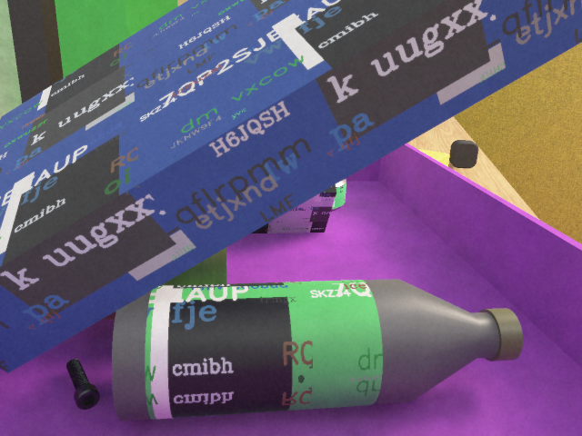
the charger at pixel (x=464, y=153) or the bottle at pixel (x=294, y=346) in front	the bottle
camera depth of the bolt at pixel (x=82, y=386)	0.275 metres
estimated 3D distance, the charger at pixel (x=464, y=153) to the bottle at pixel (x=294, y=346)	0.676 metres
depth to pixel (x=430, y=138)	1.097 metres
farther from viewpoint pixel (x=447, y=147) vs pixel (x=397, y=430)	pixel (x=447, y=147)
